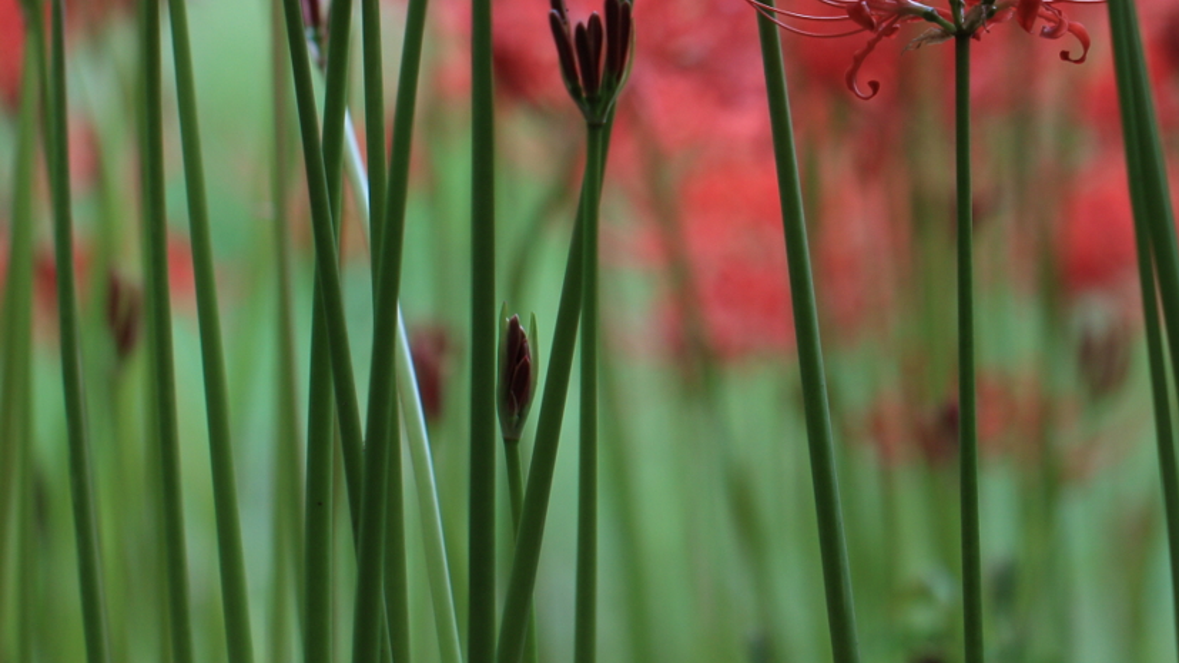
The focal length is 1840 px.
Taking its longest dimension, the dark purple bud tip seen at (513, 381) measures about 42 millimeters.
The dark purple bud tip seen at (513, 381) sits 620 millimeters from the camera.
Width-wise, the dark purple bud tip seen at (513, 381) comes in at 13 millimeters.
